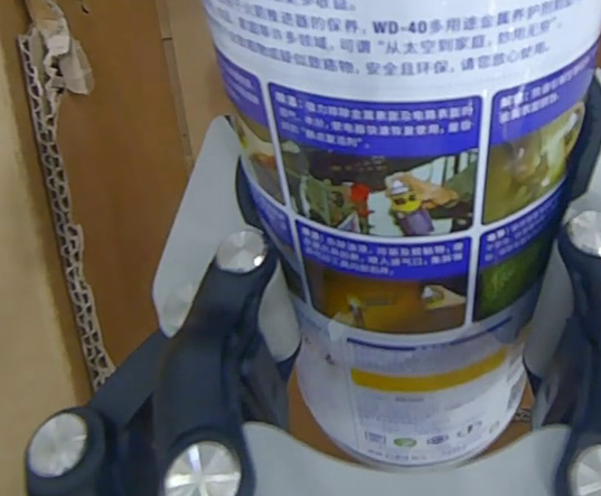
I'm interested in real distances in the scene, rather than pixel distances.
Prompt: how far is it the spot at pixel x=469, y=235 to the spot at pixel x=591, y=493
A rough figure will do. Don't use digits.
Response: four centimetres

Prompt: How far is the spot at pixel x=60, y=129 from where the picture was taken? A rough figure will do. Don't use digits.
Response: sixteen centimetres

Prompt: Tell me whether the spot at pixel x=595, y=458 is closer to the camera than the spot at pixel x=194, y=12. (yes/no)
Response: yes

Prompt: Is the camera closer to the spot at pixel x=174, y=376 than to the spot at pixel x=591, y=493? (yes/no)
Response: no

